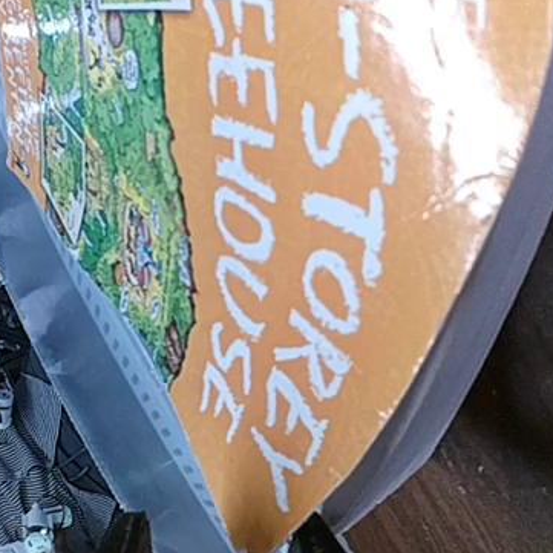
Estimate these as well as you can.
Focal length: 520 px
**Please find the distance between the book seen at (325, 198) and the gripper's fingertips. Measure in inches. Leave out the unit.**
2.7

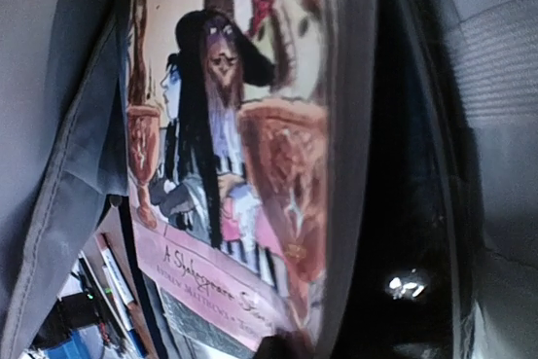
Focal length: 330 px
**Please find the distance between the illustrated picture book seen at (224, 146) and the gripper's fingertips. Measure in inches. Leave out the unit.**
2.6

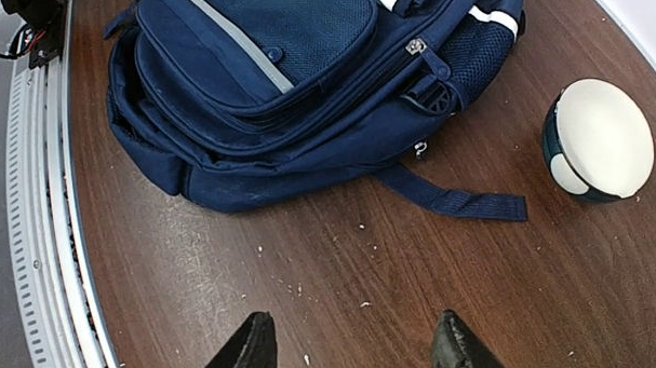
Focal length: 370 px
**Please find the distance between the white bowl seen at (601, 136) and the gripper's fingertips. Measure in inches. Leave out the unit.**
11.7

